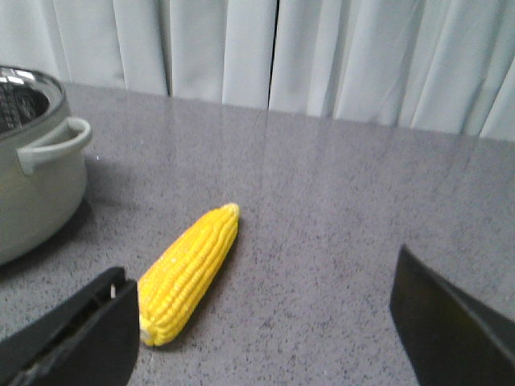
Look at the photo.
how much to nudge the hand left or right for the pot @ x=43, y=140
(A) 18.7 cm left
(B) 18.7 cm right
(A) 18.7 cm left
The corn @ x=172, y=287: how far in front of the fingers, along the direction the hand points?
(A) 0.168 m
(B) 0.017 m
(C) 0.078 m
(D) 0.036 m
(A) 0.168 m
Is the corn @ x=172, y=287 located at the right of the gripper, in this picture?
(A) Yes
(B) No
(B) No
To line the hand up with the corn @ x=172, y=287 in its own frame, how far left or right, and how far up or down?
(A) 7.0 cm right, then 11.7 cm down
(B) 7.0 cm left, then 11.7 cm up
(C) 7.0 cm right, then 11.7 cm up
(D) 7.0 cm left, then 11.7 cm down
(D) 7.0 cm left, then 11.7 cm down
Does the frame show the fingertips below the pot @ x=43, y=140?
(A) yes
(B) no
(A) yes
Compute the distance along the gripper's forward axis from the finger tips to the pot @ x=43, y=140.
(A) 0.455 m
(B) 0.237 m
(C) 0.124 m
(B) 0.237 m
